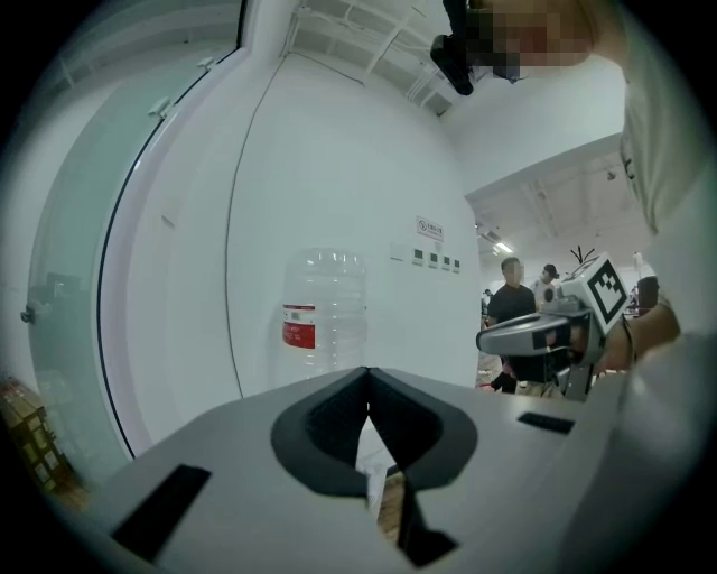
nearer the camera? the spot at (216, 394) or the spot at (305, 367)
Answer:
spot at (305, 367)
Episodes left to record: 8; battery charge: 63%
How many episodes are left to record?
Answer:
There are 8 episodes left to record.
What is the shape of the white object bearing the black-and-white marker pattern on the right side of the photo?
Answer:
A cube
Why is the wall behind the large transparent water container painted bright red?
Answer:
The wall behind the container is white, not bright red.
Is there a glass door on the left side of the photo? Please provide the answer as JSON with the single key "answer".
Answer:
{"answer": "yes"}
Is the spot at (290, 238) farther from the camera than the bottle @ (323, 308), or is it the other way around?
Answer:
spot at (290, 238)
